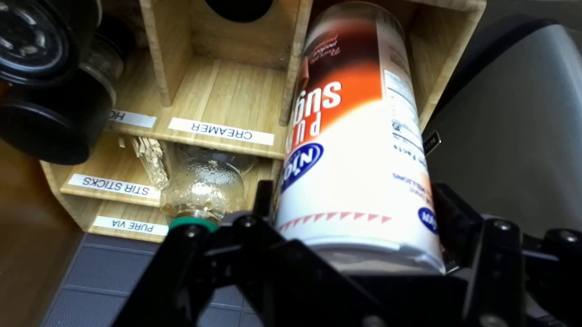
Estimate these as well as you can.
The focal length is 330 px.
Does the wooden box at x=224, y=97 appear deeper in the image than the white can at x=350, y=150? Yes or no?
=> Yes.
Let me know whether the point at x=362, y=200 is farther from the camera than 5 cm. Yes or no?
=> Yes.
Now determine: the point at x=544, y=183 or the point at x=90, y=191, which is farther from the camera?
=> The point at x=90, y=191.
